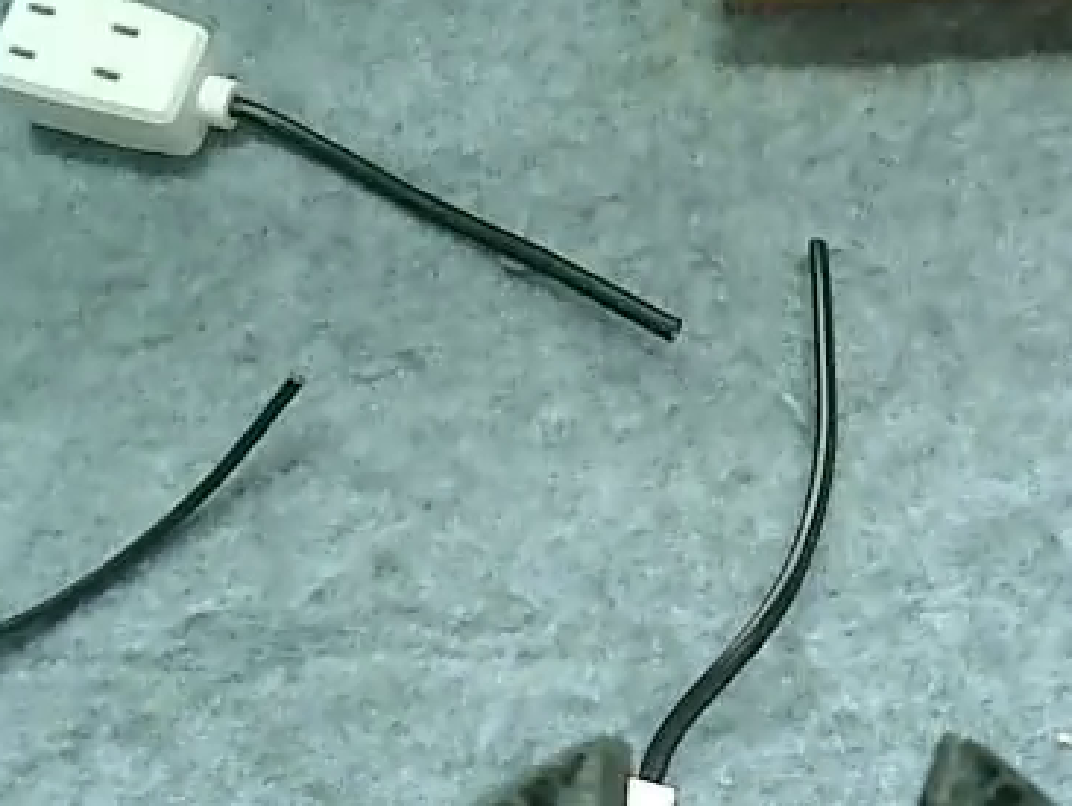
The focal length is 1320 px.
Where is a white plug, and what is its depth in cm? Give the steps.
Pixel: (106, 68)
Edge pixels: (96, 140), (132, 4)
Size in the image = sqrt((132 - 96)**2 + (140 - 4)**2) = 141 px
Real size ~ 3.3 cm
Depth = focal length * real size / size in the image = 1320 * 3.3 / 141 = 30.9 cm
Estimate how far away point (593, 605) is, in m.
0.28
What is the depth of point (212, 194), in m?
0.32
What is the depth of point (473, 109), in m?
0.32
